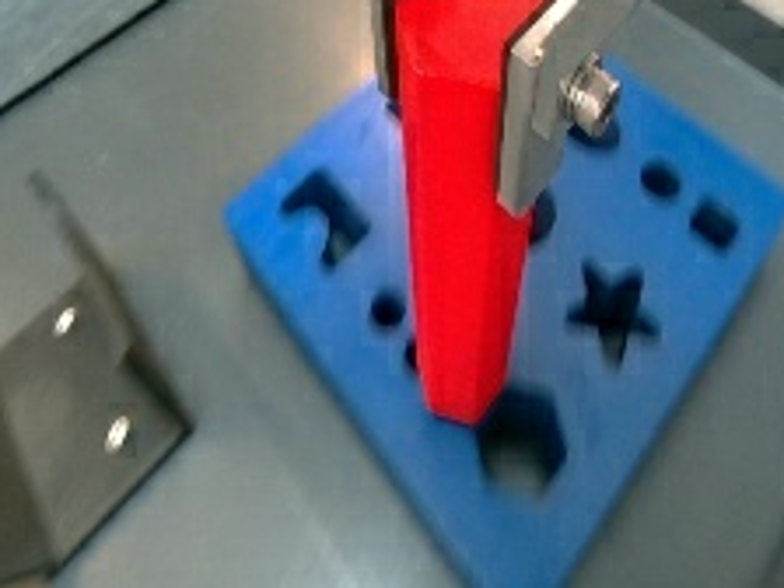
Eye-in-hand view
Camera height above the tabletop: 11 in
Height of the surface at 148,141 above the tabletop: 0 in
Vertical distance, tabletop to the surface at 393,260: 2 in
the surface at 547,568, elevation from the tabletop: 2 in
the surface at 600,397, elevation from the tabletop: 2 in
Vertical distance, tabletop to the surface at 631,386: 2 in
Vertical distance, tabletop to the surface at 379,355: 2 in
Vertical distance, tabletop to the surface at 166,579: 0 in
